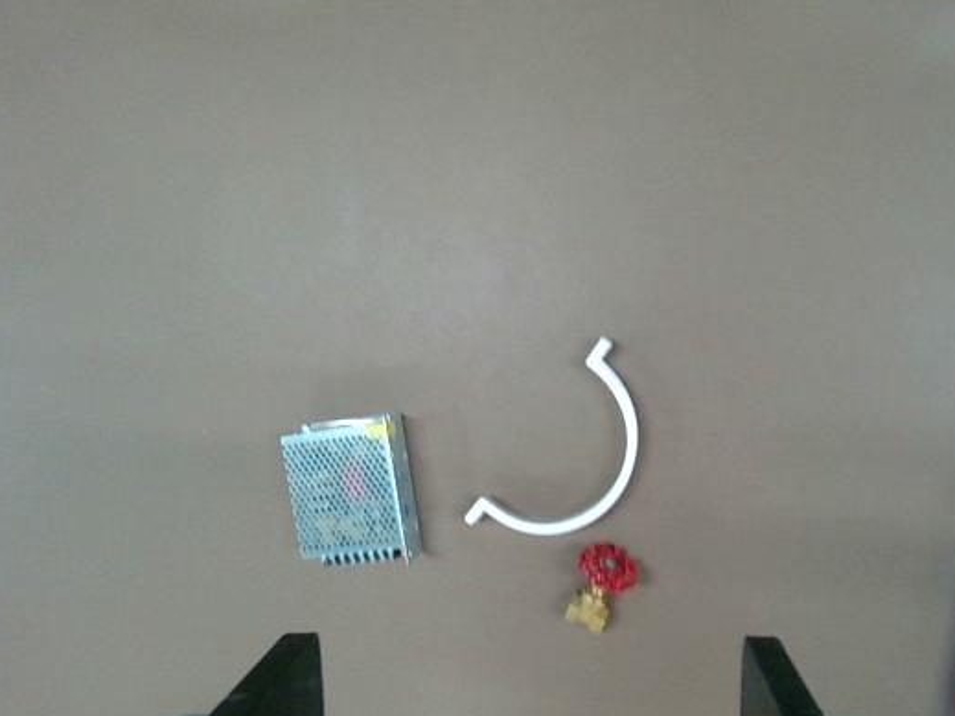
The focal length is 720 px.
Operator: Give the fingertip-relative position of the white curved strip at 597,361, gripper frame. [millimeters] A rough figure will do.
Robot: Travel 27 millimetres to the right, 61 millimetres up and 438 millimetres forward.
